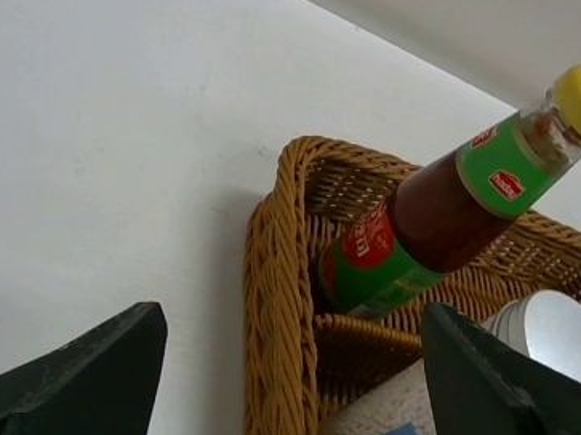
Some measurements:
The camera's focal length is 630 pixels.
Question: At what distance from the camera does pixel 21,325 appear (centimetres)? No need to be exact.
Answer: 28 centimetres

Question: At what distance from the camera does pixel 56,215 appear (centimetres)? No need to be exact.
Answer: 32 centimetres

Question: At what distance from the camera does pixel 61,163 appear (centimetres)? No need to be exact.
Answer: 34 centimetres

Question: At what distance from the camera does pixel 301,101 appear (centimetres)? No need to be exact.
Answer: 48 centimetres

